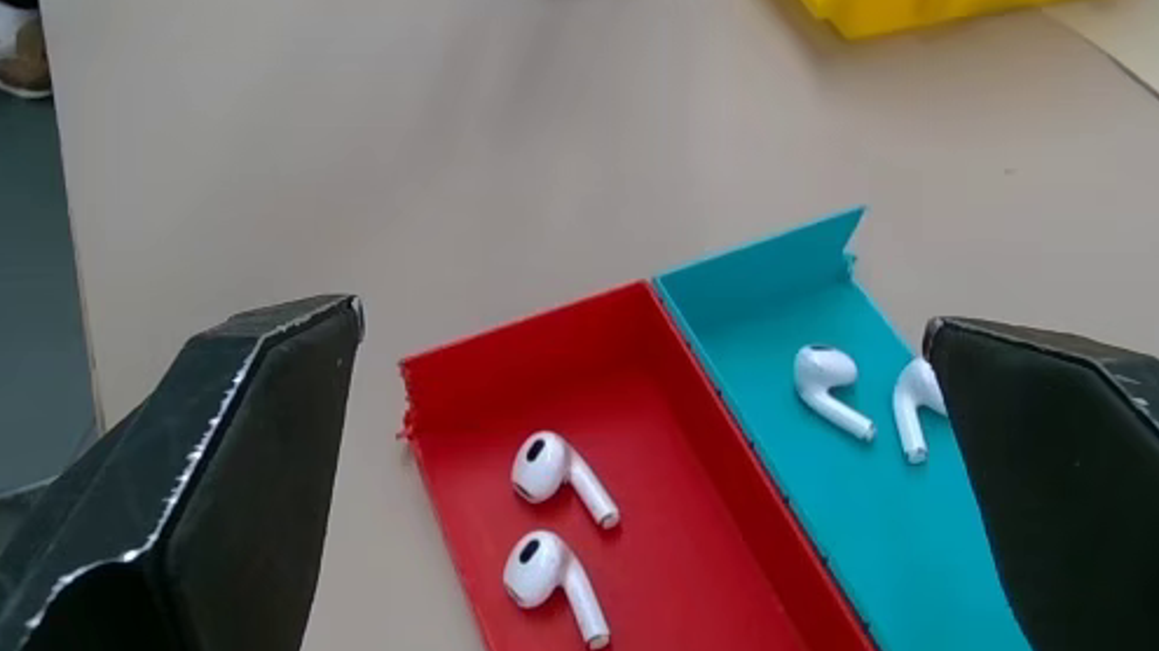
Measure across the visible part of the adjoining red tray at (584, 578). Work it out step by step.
Real size ≈ 7.9 cm
Edge pixels: (484, 641), (761, 469)
Apparent size = √((761 - 484)² + (641 - 469)²) = 326 px
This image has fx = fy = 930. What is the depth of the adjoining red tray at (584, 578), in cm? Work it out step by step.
Distance from the camera = focal length · real size / apparent size = 930 · 7.9 / 326 = 22.5 cm
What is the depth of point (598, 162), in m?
0.330
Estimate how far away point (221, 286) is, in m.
0.291
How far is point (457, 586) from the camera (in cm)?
23.1
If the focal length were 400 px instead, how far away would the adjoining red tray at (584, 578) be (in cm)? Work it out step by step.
Distance from the camera = focal length · real size / apparent size = 400 · 7.9 / 326 = 9.7 cm
